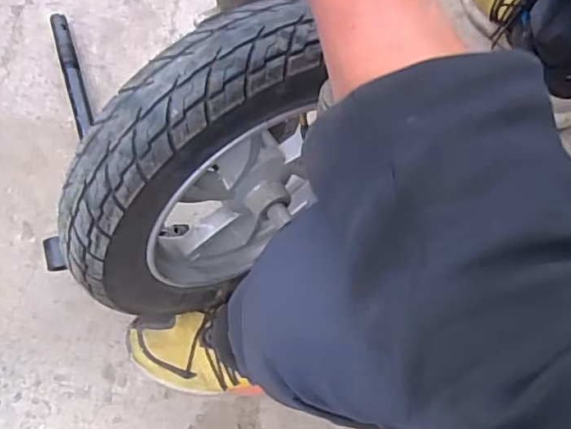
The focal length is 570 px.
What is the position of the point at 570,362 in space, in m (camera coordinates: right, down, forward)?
(0.089, 0.046, 0.181)

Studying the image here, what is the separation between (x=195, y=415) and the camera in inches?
27.65

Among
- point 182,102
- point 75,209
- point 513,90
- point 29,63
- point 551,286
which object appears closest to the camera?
point 551,286

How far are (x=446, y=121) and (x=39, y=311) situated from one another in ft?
2.167

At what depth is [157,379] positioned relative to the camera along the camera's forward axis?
27.20 inches

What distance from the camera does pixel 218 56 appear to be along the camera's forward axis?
397 mm

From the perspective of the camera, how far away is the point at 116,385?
2.315ft

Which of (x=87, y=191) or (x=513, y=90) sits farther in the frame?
(x=87, y=191)

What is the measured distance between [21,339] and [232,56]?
1.685 feet

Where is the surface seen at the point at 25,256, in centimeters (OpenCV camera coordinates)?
(-35.0, 5.6, 74.3)

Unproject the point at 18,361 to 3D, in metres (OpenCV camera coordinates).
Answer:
(-0.342, 0.187, 0.701)

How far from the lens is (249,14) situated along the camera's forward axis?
41.4 cm

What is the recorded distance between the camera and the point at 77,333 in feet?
2.369

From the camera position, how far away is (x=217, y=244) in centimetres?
64.8

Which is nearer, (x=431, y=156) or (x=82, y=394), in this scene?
(x=431, y=156)

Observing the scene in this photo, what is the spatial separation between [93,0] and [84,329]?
490 millimetres

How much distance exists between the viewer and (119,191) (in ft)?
1.362

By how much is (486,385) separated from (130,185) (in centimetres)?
29.9

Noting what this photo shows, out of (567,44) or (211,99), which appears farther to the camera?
(567,44)

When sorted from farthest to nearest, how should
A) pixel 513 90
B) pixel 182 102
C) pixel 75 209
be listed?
pixel 75 209 > pixel 182 102 > pixel 513 90

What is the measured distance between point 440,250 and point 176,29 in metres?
0.737

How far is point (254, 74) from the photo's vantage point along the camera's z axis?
40.0 centimetres

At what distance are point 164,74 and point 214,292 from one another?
0.311m
